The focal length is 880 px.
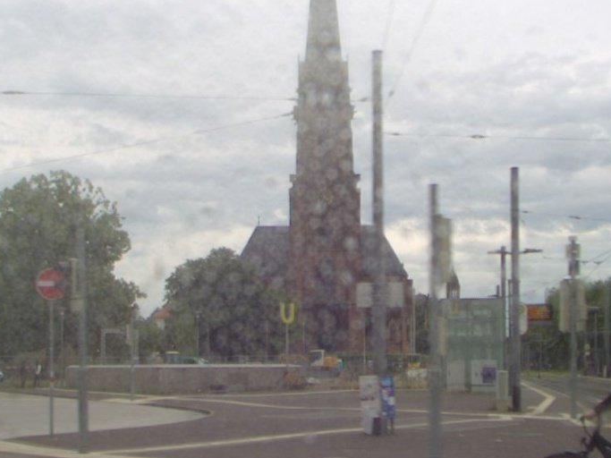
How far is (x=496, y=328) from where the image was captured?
1594 inches

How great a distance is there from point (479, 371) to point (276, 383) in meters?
10.9

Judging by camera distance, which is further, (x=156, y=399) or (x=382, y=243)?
(x=156, y=399)

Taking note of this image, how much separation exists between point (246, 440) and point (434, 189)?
8226mm

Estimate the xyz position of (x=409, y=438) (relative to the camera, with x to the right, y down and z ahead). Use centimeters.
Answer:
(211, 409, 1756)

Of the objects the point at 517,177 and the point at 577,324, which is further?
the point at 517,177

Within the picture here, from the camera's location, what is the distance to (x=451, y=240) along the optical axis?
11.4 metres

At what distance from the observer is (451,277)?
37.2 feet

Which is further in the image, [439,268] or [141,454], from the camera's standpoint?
[141,454]

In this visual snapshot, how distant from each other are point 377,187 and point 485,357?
23725 mm

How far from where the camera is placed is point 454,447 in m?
16.0

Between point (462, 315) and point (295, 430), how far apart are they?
22550 millimetres

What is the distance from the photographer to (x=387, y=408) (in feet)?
58.8

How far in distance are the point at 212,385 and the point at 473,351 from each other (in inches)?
502

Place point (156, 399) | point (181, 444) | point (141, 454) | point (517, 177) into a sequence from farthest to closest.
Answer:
point (156, 399) > point (517, 177) > point (181, 444) > point (141, 454)

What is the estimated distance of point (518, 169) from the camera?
27916mm

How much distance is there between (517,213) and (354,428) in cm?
1070

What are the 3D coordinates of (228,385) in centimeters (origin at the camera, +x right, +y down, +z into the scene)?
(-387, 751, 4327)

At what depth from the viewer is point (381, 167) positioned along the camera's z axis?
18.7m

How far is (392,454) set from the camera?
15277 millimetres

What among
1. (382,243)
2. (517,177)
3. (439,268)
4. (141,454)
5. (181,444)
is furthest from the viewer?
(517,177)

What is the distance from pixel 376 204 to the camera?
18578mm

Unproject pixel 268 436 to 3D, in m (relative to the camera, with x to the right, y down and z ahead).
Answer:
(-0.79, 4.26, 18.53)
